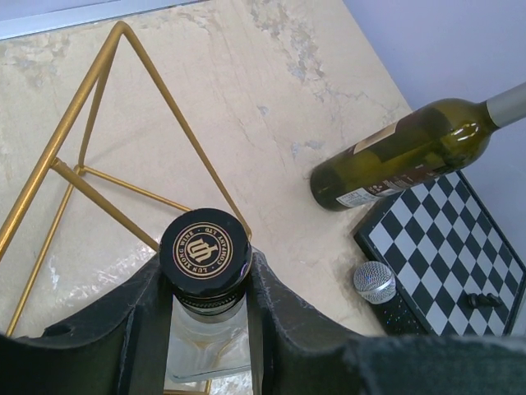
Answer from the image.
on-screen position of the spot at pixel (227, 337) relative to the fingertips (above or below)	Below
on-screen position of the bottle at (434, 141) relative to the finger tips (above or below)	Above
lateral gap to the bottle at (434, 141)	Right: 209 mm
